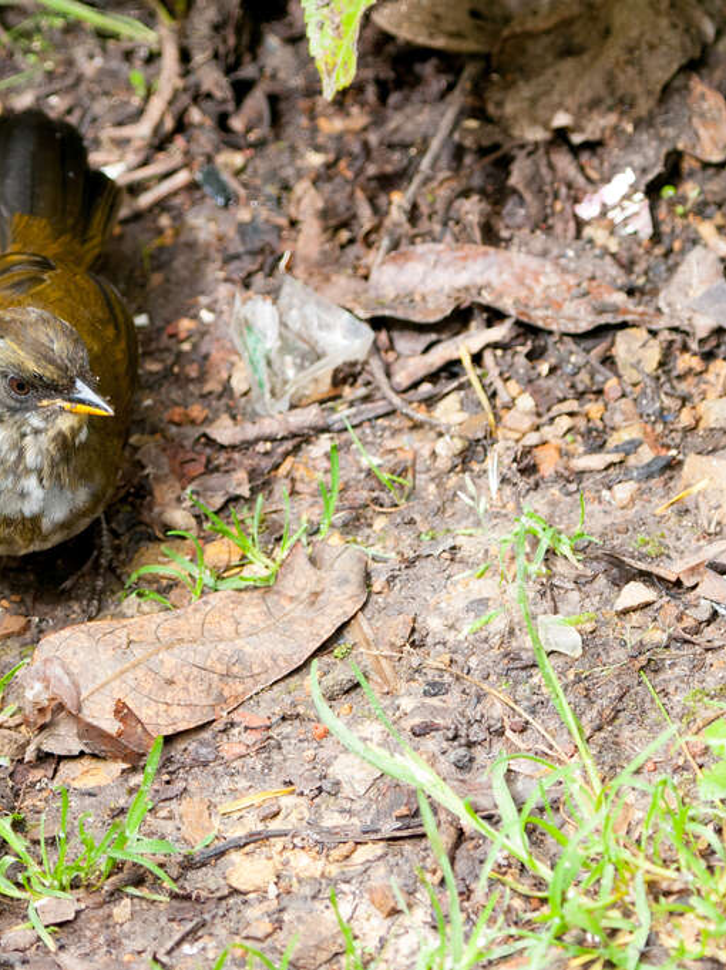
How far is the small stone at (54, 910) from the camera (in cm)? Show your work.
Edge pixels: (32, 907), (81, 907)
Real span ≈ 11.8 cm
Apparent span = 81 - 32 = 49 px
Focal length ≈ 1360 px
Distance = focal length × real span / apparent span = 1360 × 11.8 / 49 = 327.5 cm
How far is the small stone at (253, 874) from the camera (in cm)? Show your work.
Edge pixels: (224, 873), (276, 873)
Real span ≈ 12.5 cm
Apparent span = 276 - 224 = 52 px
Distance = focal length × real span / apparent span = 1360 × 12.5 / 52 = 326.9 cm
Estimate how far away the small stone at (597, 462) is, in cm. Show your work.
Edge pixels: (568, 465), (624, 458)
Real span ≈ 17.7 cm
Apparent span = √((624 - 568)² + (465 - 458)²) = 56 px
Distance = focal length × real span / apparent span = 1360 × 17.7 / 56 = 429.9 cm
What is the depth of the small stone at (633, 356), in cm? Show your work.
Edge pixels: (633, 327), (633, 385)
Real span ≈ 19.4 cm
Apparent span = 385 - 327 = 58 px
Distance = focal length × real span / apparent span = 1360 × 19.4 / 58 = 454.9 cm
